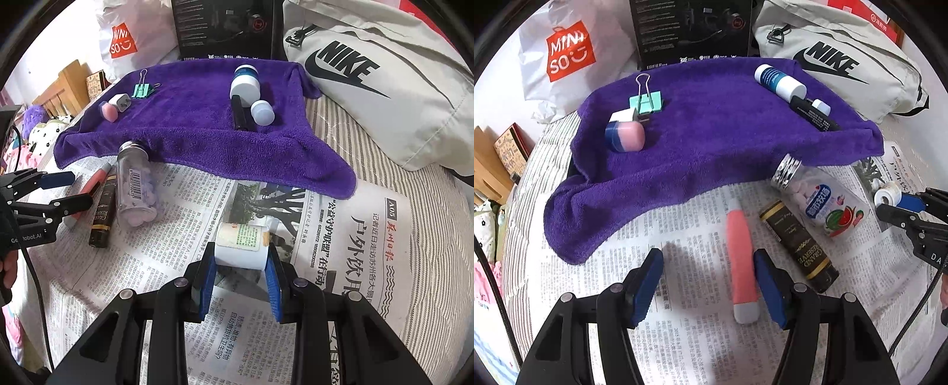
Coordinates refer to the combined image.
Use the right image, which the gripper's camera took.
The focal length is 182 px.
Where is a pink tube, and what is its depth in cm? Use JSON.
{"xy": [742, 260], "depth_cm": 11.3}
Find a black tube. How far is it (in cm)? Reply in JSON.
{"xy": [814, 114], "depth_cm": 17.3}
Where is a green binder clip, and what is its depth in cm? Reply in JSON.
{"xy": [646, 100], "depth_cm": 18.8}
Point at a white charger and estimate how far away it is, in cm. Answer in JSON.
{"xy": [623, 116], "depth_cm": 15.8}
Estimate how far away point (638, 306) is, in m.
0.070
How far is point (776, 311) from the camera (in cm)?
7.0
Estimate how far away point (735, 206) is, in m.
0.142
